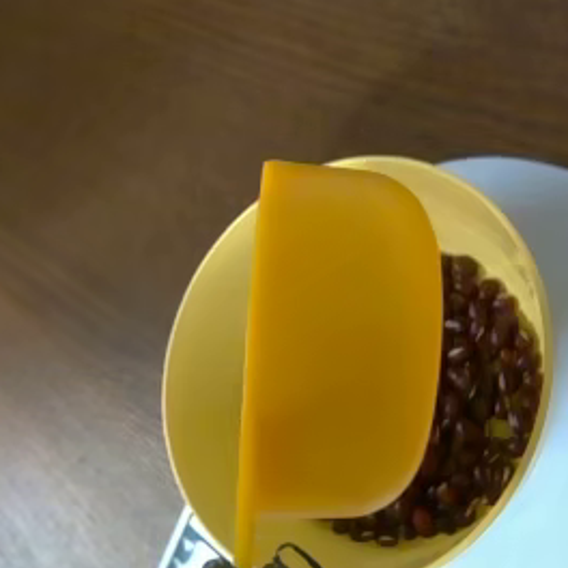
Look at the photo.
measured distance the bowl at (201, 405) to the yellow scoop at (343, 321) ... 13.2 cm
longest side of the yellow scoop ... 5.5 cm
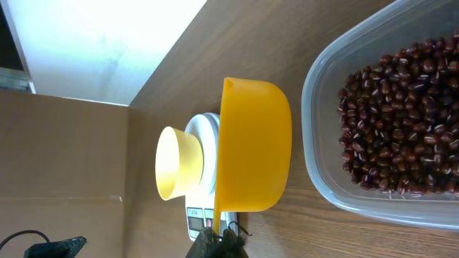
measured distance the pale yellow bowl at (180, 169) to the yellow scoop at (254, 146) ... 28.9 cm
